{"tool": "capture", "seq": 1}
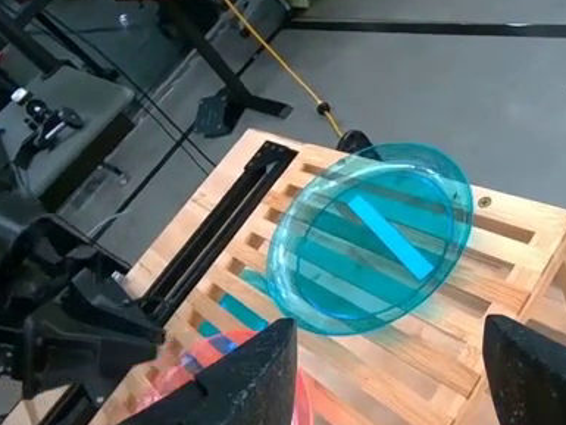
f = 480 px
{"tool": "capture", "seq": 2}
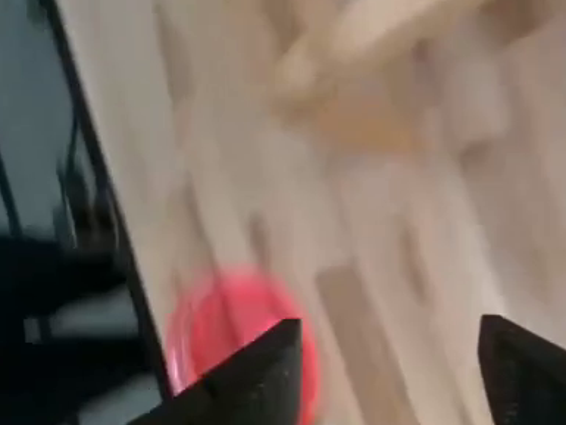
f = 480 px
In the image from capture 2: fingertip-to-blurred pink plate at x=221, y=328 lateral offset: left 124 millimetres
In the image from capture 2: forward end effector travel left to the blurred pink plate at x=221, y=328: 283 millimetres
